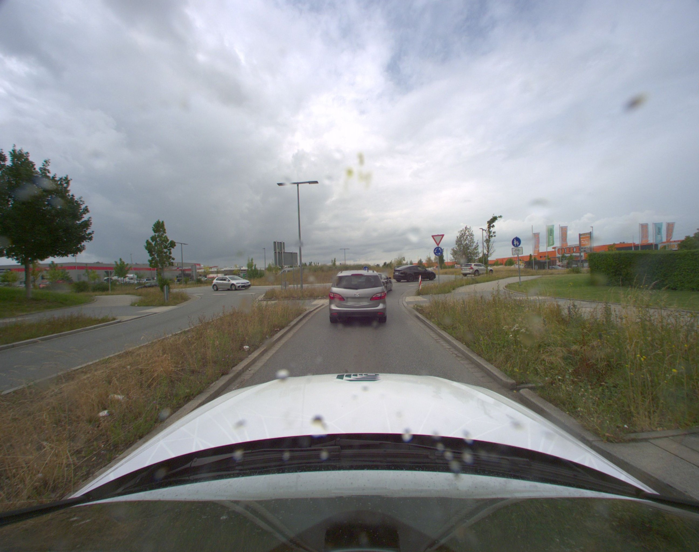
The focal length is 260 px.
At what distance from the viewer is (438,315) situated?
6.92 meters

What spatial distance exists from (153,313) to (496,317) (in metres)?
14.1

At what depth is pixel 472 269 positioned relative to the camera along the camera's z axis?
31788 mm

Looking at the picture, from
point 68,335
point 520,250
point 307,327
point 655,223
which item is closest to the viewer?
point 307,327

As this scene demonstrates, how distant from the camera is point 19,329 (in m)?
7.42

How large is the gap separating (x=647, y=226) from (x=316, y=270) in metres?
72.1

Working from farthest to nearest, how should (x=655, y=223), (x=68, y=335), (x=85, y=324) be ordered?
(x=655, y=223)
(x=85, y=324)
(x=68, y=335)

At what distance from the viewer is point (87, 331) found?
882 centimetres

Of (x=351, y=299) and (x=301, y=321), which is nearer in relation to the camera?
(x=351, y=299)

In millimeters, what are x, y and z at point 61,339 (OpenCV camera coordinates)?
(-8584, 1883, 7654)

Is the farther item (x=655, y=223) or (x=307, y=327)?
(x=655, y=223)

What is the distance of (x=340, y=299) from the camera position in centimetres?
739

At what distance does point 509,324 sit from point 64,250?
21358 mm

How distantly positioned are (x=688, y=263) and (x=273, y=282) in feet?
92.6

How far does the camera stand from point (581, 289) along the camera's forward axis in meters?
11.7

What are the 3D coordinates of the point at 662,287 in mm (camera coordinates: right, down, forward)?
(11995, 495, 10195)

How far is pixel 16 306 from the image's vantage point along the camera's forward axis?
1343cm

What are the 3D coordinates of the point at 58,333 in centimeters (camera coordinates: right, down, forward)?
(-929, 184, 819)

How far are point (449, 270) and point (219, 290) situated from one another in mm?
42807

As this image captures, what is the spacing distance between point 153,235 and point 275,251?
38.8ft

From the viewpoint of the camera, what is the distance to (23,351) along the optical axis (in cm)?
647

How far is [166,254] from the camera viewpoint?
22.3 m
